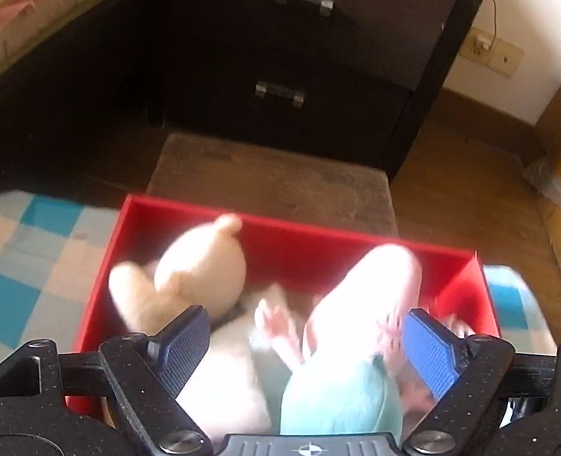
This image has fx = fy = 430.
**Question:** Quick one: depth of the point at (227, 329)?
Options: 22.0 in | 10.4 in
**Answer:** 10.4 in

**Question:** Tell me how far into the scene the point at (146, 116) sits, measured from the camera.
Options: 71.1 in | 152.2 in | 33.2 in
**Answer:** 33.2 in

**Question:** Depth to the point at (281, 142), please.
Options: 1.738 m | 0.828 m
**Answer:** 0.828 m

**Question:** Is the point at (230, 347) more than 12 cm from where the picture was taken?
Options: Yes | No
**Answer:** Yes

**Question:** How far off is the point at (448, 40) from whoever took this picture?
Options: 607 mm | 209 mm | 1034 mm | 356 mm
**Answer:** 607 mm

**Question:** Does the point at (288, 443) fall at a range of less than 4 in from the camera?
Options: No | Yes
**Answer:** Yes

